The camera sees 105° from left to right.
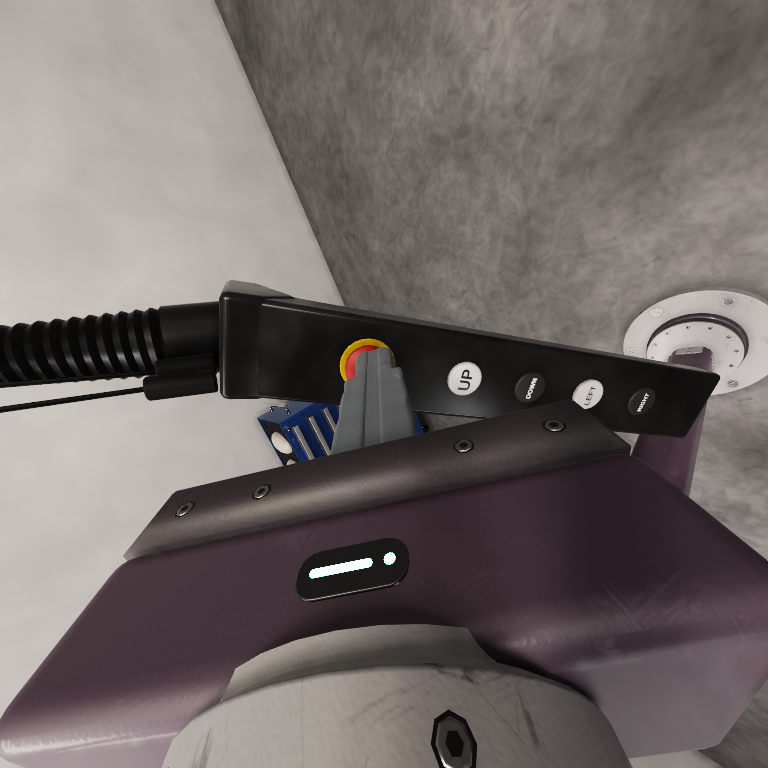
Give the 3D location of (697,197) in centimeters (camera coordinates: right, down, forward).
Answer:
(89.2, -53.1, 82.8)

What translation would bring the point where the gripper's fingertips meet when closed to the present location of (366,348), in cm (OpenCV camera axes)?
(-0.7, -1.2, -0.1)

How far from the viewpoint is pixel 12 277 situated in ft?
4.21

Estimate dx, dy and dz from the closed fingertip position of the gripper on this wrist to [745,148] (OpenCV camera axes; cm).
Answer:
(92.2, -58.8, 55.4)

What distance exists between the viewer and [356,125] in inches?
58.94

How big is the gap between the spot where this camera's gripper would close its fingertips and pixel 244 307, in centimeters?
8.6

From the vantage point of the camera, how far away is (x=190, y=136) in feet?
5.59

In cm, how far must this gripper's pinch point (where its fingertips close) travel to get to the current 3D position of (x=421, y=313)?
164.6

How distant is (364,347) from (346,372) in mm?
20

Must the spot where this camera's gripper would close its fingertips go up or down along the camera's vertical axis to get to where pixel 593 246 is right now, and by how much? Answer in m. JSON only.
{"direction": "up", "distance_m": 0.481}

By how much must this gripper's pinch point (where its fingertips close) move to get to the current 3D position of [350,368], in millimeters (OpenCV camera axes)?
(-17, 1, 1)

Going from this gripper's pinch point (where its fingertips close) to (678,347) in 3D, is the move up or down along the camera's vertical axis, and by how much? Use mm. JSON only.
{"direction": "up", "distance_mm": 104}

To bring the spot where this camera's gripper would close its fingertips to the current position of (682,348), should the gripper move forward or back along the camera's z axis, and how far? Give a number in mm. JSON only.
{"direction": "forward", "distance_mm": 720}

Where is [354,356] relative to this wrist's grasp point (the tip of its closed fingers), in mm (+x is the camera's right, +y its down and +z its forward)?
(-15, -7, -1)

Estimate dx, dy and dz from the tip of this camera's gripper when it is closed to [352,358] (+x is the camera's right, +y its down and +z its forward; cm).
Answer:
(-1.6, -0.5, -0.1)

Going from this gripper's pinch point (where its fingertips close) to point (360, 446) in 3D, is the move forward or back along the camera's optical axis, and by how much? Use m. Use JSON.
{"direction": "back", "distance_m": 0.090}

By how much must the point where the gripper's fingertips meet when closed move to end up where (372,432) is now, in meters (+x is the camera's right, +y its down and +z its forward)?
(0.000, 0.028, -0.083)

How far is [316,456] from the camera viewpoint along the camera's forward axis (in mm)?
1589
